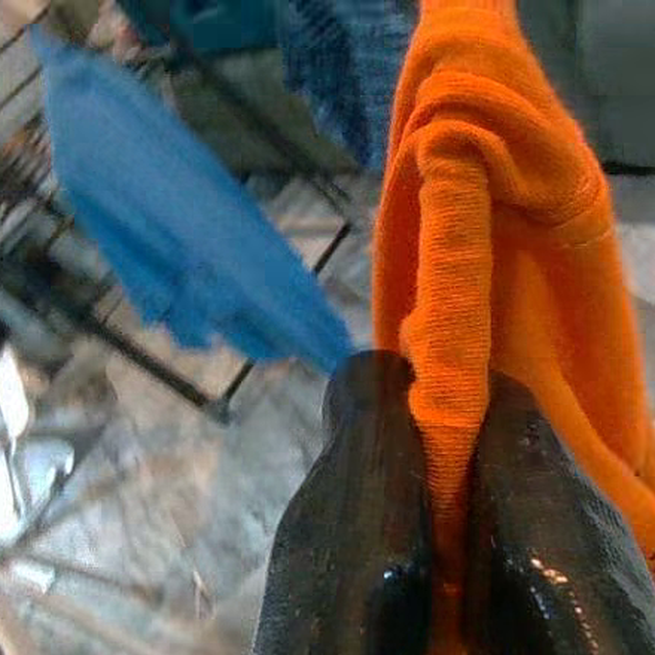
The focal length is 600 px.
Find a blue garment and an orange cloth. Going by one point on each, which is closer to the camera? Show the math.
Blue garment: at (170, 267), depth ≈ 71.1 cm
Orange cloth: at (481, 152), depth ≈ 7.6 cm
Compare the depths: 7.6 < 71.1
Closer: orange cloth
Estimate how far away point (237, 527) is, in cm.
110.5
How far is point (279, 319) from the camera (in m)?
0.81
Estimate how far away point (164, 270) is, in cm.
71.2
